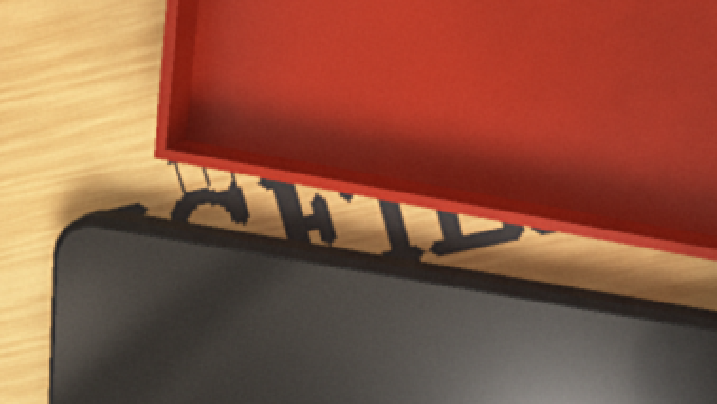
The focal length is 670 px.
The depth of the point at x=437, y=382 is 146 millimetres.
Looking at the phone at pixel x=374, y=372 and the tray at pixel x=625, y=33, what sits nearer the lens is the tray.
In this image, the depth of the point at x=205, y=143 is roughly 145 millimetres.
distance from the phone at pixel x=374, y=372 to the tray at pixel x=625, y=33 is roughly 87 millimetres
In this image, the depth of the point at x=342, y=184 is roughly 133 millimetres.
The distance from the camera to the point at x=162, y=188 is 153 millimetres.
The estimated depth of the point at x=298, y=274 from the camera is 144 millimetres.
In this image, the depth of the point at x=511, y=101 is roughly 133 millimetres.
